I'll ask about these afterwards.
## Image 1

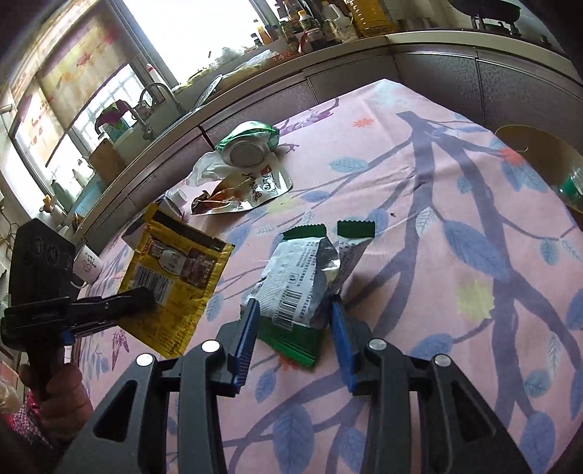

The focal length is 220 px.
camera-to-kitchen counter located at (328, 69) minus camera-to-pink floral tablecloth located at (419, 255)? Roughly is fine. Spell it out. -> four hundred forty-nine millimetres
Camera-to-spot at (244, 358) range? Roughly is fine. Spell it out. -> eighty-one millimetres
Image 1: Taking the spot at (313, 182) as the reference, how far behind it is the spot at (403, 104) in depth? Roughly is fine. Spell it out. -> thirty-six millimetres
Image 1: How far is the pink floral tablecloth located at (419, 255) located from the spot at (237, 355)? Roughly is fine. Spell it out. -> one hundred sixteen millimetres
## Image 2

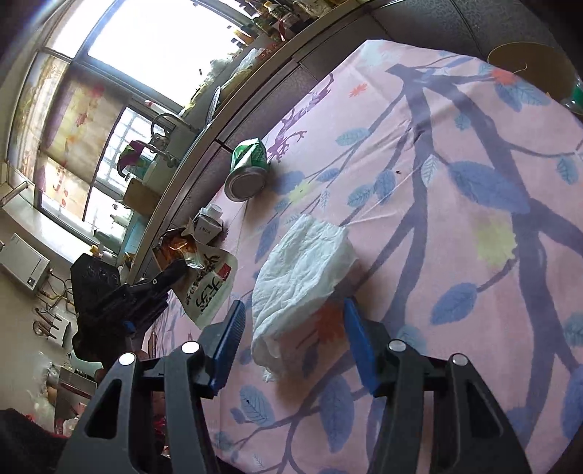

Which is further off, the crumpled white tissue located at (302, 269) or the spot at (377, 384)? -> the crumpled white tissue located at (302, 269)
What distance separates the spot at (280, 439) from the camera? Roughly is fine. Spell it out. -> one hundred twenty millimetres
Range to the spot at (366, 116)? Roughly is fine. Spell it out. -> one hundred ninety-eight millimetres
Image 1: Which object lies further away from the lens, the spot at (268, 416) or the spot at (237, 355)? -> the spot at (268, 416)
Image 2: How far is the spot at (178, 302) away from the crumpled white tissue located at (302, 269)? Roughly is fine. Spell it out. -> three hundred ninety millimetres
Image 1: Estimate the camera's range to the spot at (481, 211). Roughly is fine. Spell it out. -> one hundred fourteen millimetres
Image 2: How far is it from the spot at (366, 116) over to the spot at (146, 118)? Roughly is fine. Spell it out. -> one thousand four hundred twenty-five millimetres
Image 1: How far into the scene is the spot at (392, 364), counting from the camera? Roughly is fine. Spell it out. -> sixty-four millimetres
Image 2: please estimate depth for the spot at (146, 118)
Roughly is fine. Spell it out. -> nine hundred eighty-three millimetres
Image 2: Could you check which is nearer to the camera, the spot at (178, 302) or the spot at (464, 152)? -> the spot at (464, 152)
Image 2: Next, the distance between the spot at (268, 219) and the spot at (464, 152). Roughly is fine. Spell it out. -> two hundred ten millimetres
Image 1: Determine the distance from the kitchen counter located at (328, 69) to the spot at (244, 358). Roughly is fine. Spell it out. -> eight hundred twenty-seven millimetres
